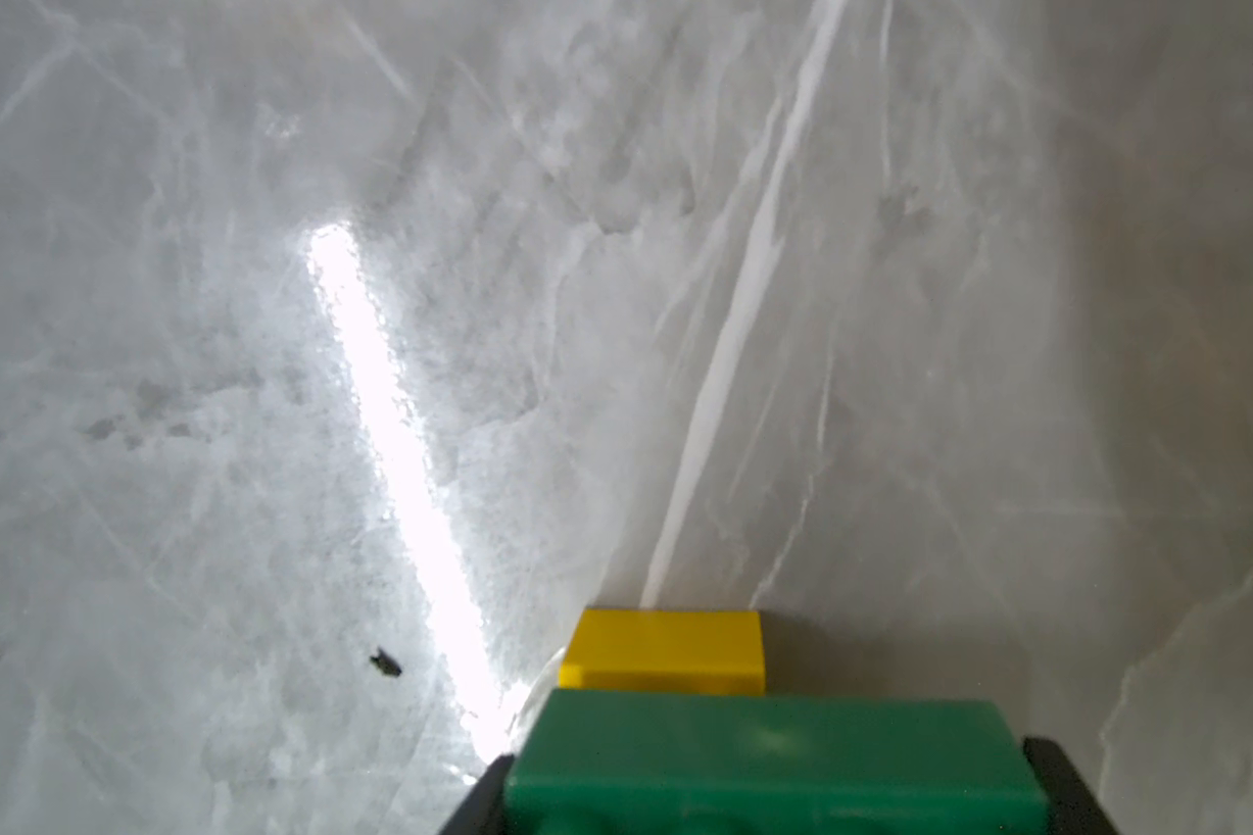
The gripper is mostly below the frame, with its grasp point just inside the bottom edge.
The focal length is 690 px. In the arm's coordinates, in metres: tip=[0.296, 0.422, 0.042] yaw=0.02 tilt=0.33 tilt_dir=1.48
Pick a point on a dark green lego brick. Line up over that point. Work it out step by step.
Dark green lego brick: at (771, 741)
Going straight down, the gripper lands at: (731, 798)
Error right in the image: about 0.004 m
Error up in the image: about 0.014 m
Image right, in the arm's axes = (cos(yaw), sin(yaw)) = (cos(0.02), sin(0.02)) = (1.000, 0.020)
Image up, in the arm's axes = (-sin(yaw), cos(yaw)) = (-0.020, 1.000)
Move = error right * image right + error up * image up = 0.004 * (1.000, 0.020) + 0.014 * (-0.020, 1.000) = (0.004, 0.014) m
Goal = tip + move = (0.296, 0.422) + (0.004, 0.014) = (0.300, 0.436) m
Distance to move = sqrt(0.004^2 + 0.014^2) = 0.015 m
Lined up before moving (within 0.02 m)? 0.015 < 0.02, so yes
